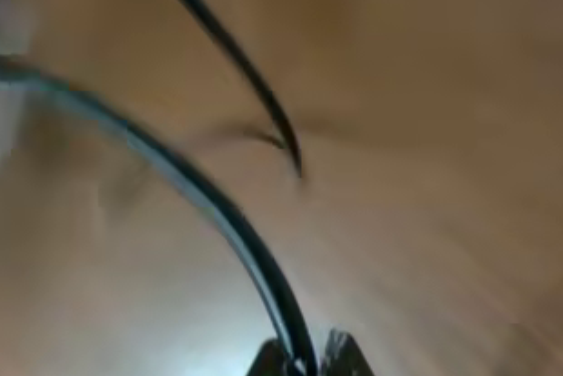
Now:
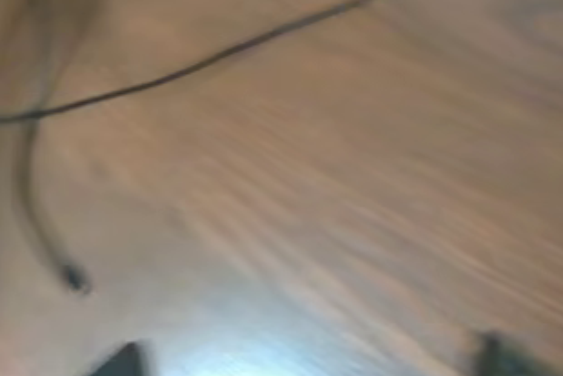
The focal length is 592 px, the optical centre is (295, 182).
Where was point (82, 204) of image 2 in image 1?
[140, 203]
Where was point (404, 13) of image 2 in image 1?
out of view
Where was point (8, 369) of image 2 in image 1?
[31, 369]
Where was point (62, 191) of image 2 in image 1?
[119, 183]
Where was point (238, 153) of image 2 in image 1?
[333, 185]
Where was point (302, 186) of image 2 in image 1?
[405, 242]
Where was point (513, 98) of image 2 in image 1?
out of view
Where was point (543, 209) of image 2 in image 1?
out of view
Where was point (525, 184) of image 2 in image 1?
out of view
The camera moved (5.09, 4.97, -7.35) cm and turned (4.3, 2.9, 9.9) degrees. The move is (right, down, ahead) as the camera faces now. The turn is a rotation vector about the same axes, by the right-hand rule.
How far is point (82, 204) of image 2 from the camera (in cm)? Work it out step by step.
Same point in image 1: (140, 203)
Lens distortion: small
Corrected for the turn = (140, 203) rotated by (-4.3, -2.9, -9.9) degrees = (116, 278)
Parallax in y = 278 - 204 = 74 px
Pixels from centre = 278 - 182 = 96 px
Depth = (focal length * move down - pixels from centre * move ahead) / parallax = (592 * 4.97 - 96 * (-7.35)) / 74 = (2942.24 - (-705.6)) / 74 = 3647.84 / 74 = 49.3 cm
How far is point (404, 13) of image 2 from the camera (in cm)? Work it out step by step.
Same point in image 1: out of view, so can't triangulate
Depth: about 42.4 cm
